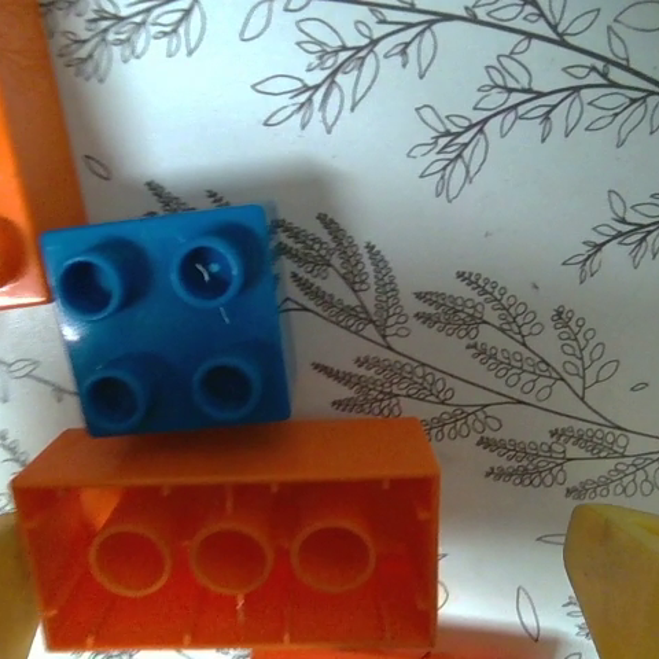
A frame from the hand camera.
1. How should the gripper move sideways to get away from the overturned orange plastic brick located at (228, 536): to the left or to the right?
right
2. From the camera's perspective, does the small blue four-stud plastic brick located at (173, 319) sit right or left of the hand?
left
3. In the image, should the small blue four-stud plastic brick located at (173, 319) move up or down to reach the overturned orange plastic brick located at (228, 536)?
down
